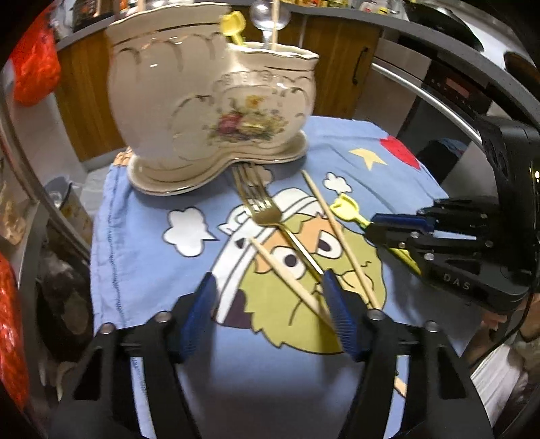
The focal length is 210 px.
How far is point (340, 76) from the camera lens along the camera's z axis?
1.946 ft

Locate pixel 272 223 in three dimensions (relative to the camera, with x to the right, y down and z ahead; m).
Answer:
(0.001, 0.000, 0.167)

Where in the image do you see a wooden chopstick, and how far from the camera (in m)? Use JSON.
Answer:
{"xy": [287, 273], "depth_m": 0.143}

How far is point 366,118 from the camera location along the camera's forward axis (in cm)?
56.6

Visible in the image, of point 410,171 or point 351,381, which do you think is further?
point 410,171

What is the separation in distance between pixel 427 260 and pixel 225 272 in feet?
0.440

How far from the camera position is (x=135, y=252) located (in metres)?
0.133

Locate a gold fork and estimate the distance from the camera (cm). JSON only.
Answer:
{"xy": [263, 206], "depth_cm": 17.6}

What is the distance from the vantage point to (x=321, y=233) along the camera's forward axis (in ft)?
0.555

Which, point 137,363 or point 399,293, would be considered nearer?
point 137,363

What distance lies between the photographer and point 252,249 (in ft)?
0.498

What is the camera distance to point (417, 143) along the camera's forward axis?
0.436 metres

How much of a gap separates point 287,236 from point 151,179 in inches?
4.75

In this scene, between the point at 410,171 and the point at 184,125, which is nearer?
the point at 184,125

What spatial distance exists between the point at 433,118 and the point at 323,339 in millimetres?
559

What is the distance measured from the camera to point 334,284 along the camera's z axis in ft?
0.338

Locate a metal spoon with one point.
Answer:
[268,17]

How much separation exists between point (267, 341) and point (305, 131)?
24.8 cm

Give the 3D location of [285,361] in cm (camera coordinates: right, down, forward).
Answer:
(0.9, 8.5, 10.8)

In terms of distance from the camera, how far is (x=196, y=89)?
0.098 metres
